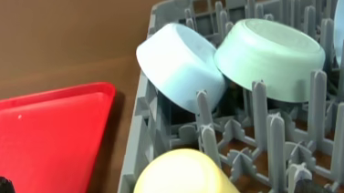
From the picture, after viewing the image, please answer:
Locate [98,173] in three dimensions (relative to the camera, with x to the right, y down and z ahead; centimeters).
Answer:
(-8.8, 9.2, 35.3)

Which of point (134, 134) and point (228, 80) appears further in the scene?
point (228, 80)

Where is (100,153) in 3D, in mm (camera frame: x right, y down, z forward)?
(-93, 74, 382)

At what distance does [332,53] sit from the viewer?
1.204ft

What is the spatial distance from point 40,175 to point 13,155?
0.249ft

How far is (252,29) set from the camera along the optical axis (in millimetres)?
310

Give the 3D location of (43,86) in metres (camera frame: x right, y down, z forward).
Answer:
(-0.267, -0.022, 0.596)

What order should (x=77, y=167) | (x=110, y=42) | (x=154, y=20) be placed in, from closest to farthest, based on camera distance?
1. (x=77, y=167)
2. (x=154, y=20)
3. (x=110, y=42)

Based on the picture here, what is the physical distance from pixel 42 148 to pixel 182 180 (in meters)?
0.304

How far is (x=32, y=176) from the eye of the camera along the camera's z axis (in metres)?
0.369

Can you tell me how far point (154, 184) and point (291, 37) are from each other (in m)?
0.230

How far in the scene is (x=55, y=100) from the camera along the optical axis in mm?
521

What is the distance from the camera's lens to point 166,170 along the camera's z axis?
7.29 inches

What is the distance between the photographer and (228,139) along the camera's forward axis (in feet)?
1.097

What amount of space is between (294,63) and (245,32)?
0.057 metres

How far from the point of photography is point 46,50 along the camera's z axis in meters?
0.628

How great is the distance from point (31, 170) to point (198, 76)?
9.96 inches

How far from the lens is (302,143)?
1.016 ft

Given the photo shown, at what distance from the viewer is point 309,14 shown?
0.423 metres

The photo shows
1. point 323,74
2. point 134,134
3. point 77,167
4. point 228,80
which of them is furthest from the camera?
point 77,167

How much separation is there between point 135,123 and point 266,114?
0.125 metres

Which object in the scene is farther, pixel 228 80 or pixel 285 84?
pixel 228 80
